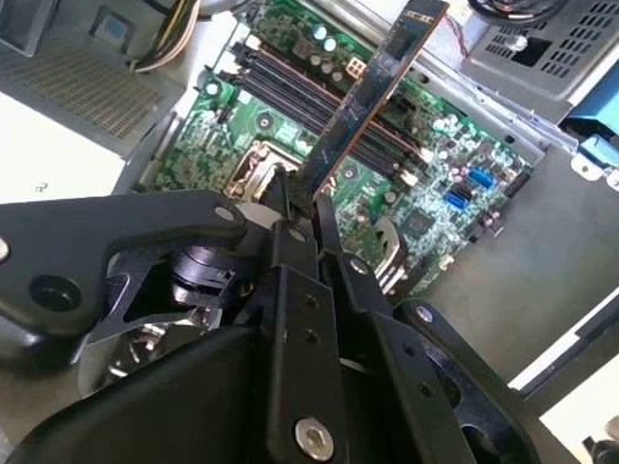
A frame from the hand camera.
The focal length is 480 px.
### Tell me: the spot at pixel (263, 250) or the spot at pixel (61, 132), which is nearer the camera?
spot at pixel (263, 250)

### Determine whether the spot at pixel (296, 335) is positioned at a distance of less than 7 inches from the camera. (yes/no)
yes

### Could you estimate how far the spot at pixel (132, 136) is from the camera (inches)? Roughly is fine. Leave out the unit.
9

### Report the depth value at the spot at pixel (458, 103). In inches, please. Roughly is fine. Leave out the unit.
14

### Camera-to-spot at pixel (217, 362) range (inches)? Roughly is fine. Leave out the unit.
3

### So how far is the spot at pixel (217, 362) from the spot at pixel (132, 136) (inches)? Roughly is fine. Leave out the unit.
7

### what's the real distance the spot at pixel (296, 335) to the spot at pixel (61, 132)
In inches, please. Roughly is fine. Leave out the unit.
7

